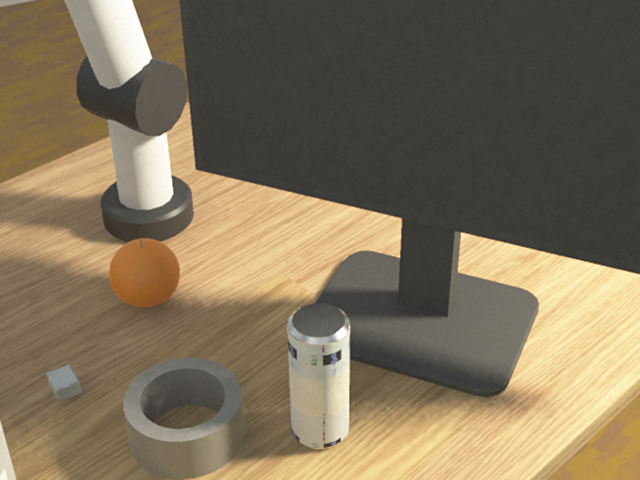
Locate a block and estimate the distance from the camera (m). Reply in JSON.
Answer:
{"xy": [64, 383], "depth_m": 0.981}

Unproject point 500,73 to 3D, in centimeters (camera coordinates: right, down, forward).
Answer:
(15.4, -14.2, 87.5)

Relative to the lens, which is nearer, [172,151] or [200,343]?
[200,343]

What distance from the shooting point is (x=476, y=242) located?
1.187 meters

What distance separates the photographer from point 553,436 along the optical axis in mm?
942

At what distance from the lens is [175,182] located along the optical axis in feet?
4.043

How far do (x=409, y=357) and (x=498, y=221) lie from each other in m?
0.164

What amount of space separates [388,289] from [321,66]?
0.274 metres

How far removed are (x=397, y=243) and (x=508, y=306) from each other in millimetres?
168

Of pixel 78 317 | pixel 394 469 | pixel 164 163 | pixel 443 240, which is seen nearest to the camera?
pixel 394 469

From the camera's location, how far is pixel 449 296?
3.434ft

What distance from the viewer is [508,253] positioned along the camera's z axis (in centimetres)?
116.9

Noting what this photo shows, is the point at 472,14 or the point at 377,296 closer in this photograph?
the point at 472,14

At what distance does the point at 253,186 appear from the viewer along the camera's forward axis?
1.288 metres

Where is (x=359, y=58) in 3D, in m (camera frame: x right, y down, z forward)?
(0.036, -0.163, 0.924)

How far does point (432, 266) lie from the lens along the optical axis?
3.393ft

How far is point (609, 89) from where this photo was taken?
0.843 m

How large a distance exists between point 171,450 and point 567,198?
412 mm
